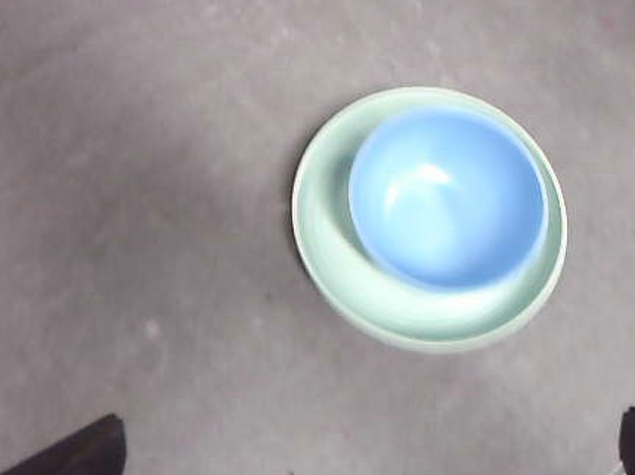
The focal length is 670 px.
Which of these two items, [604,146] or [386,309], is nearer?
[386,309]

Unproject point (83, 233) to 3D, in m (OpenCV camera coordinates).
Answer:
(-0.162, -0.002, 0.484)

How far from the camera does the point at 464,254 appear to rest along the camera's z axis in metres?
0.48

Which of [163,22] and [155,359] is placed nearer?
[155,359]

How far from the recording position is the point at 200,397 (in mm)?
448

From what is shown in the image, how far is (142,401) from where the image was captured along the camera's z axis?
446 millimetres

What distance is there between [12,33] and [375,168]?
0.960 ft

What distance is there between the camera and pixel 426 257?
1.583ft

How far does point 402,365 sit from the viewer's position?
0.46m

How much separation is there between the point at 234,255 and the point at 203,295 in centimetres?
3.6

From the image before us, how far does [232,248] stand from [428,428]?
18.7 cm

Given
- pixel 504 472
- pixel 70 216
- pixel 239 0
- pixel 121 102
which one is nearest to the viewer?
pixel 504 472

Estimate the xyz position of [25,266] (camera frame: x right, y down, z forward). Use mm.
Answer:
(-196, 20, 475)

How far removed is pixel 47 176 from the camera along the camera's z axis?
49.8 centimetres

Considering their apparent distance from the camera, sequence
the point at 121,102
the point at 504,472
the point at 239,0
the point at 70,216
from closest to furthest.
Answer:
the point at 504,472
the point at 70,216
the point at 121,102
the point at 239,0

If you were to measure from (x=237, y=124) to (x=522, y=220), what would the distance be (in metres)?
0.22

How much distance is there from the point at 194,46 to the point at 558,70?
0.970 feet

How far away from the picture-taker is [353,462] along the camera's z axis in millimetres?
437

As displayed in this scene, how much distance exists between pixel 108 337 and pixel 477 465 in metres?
0.26

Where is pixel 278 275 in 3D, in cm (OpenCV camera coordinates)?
(-2.8, 2.7, 47.9)

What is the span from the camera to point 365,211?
1.563 ft

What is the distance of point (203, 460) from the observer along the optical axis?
435 millimetres

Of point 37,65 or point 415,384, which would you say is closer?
point 415,384
